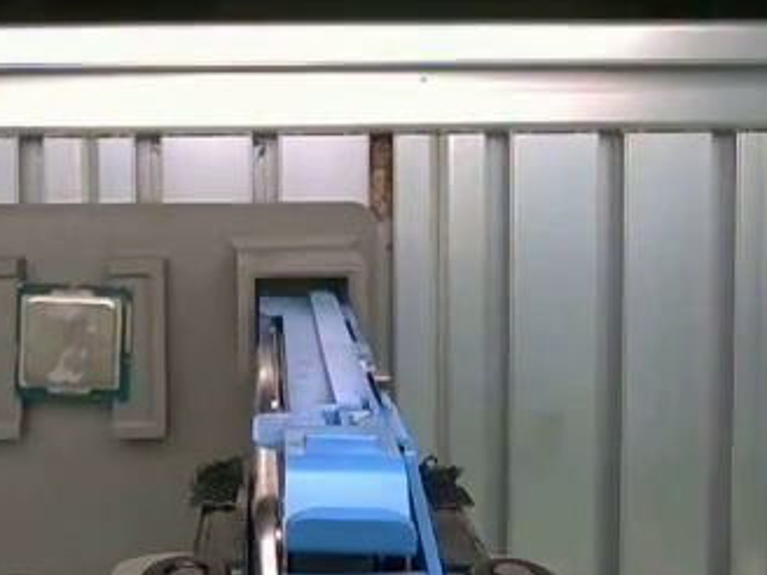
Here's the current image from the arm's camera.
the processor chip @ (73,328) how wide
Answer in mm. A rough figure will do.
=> 35 millimetres
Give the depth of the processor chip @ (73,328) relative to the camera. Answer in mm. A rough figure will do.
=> 295 millimetres
